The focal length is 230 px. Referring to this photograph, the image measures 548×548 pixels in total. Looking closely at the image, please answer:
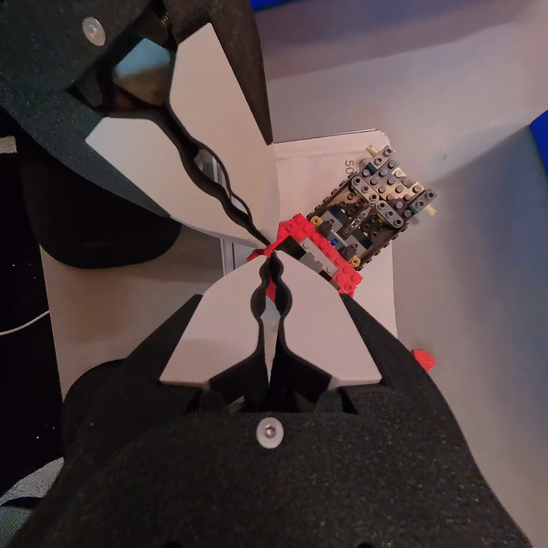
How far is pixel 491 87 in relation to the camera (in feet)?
0.526

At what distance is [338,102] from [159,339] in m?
0.198

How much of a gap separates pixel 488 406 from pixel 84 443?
23.8 cm

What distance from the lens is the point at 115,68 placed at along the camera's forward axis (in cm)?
8.8

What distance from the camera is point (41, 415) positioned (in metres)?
0.211

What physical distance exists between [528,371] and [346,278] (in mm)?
149

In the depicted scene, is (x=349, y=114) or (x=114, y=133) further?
(x=349, y=114)

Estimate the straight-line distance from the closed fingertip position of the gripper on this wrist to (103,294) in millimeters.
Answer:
158

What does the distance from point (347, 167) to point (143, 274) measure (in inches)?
7.25

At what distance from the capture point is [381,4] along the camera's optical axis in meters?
0.166

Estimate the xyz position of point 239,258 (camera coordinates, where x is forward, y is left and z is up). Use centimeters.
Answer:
(18.4, 2.8, 1.2)

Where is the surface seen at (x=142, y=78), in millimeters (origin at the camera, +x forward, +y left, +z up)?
(93, 53, 79)

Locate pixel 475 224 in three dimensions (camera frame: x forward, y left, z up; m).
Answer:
(0.165, -0.144, 0.035)

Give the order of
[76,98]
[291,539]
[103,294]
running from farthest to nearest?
[103,294]
[76,98]
[291,539]

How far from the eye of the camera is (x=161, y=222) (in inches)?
6.97

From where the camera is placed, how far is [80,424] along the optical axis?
182 millimetres

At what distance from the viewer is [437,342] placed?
0.170 meters

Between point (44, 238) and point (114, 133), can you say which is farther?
point (44, 238)

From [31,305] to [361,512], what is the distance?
0.942 ft

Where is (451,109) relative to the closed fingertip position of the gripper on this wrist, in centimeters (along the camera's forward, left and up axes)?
(2.0, -12.7, 10.8)

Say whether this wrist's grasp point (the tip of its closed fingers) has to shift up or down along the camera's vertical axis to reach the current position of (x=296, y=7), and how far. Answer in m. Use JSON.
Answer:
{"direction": "up", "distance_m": 0.190}

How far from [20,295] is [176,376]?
0.241 metres

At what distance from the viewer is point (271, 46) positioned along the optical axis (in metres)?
0.175

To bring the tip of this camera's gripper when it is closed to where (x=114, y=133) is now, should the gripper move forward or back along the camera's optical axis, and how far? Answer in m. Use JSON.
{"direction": "back", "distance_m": 0.056}

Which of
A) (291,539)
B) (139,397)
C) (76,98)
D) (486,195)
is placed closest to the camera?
(291,539)

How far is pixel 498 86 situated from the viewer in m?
0.160

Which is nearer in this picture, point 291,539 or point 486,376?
point 291,539
